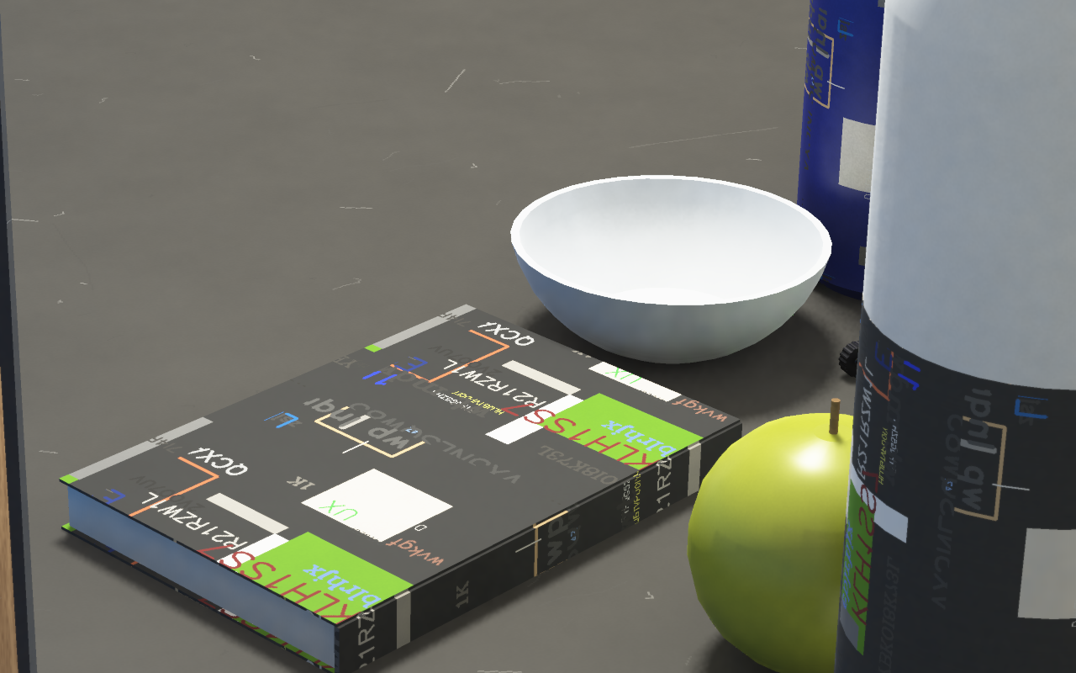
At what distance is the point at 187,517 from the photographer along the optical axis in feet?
3.027

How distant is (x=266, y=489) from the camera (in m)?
0.940

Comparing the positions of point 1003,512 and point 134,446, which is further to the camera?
point 134,446

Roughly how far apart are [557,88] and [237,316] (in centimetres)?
25.8

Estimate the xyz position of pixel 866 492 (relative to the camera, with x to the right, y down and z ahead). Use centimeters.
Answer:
(8.0, 3.8, 75.0)

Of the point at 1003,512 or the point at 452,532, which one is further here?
the point at 452,532

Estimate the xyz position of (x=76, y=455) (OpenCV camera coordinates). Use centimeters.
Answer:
(-14.9, 3.8, 99.4)

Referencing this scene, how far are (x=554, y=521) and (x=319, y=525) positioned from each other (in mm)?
71

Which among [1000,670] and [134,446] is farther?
[134,446]

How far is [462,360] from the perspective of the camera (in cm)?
102.4

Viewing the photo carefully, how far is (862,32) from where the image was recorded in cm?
106.9

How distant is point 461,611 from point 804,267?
0.233 metres

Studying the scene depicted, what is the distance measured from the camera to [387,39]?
4.428ft

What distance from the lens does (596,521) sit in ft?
3.104

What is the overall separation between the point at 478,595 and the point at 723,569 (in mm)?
91

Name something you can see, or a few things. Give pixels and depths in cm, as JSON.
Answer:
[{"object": "bowl", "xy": [670, 262], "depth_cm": 111.7}]

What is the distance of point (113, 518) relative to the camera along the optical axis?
3.062 ft

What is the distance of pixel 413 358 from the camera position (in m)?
1.024
